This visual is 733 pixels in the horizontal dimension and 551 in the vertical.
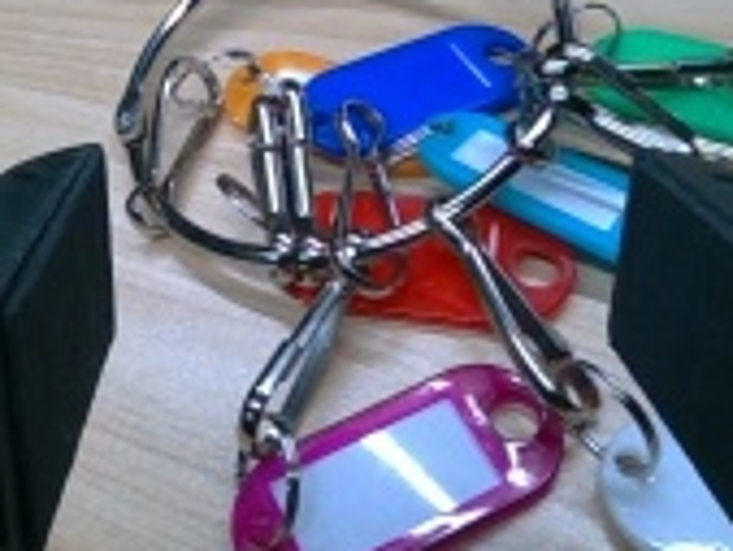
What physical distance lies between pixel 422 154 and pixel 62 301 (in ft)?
0.28

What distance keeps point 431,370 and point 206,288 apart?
0.04 metres

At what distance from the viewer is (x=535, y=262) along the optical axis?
15.4cm

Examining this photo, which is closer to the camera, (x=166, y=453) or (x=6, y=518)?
(x=6, y=518)

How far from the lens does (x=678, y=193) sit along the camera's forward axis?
0.09 metres

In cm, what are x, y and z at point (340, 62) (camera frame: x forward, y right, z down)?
(18.9, -0.5, -4.3)

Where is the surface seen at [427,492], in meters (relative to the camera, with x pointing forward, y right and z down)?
(0.130, 0.008, 0.029)

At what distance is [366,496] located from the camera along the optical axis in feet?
0.43

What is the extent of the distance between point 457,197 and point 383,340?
0.082ft

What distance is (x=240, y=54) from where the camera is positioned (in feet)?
0.56

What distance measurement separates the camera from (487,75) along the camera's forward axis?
0.17 meters

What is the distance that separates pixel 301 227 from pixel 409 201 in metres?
0.02

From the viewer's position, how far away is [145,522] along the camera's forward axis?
0.440ft

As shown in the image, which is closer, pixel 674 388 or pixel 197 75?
pixel 674 388

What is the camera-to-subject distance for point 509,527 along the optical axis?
131mm

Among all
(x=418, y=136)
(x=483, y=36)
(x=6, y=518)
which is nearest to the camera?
(x=6, y=518)

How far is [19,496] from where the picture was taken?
0.241 ft

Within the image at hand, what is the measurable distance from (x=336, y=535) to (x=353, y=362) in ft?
0.09

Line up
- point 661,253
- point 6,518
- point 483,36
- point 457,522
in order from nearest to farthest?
1. point 6,518
2. point 661,253
3. point 457,522
4. point 483,36

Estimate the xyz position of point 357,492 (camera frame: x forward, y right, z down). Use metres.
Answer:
(0.130, -0.002, 0.029)

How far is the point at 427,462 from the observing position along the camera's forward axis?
13.2 cm

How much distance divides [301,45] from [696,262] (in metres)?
0.12
